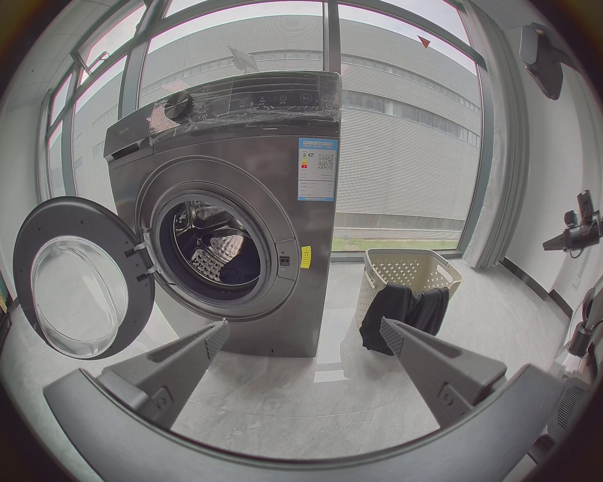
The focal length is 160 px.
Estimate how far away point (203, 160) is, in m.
0.260
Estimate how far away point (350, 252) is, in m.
1.230
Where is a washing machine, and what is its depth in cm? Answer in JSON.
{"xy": [283, 294], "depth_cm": 40.2}
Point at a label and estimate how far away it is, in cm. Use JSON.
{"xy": [317, 168], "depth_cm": 26.8}
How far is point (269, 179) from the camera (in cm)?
27.7
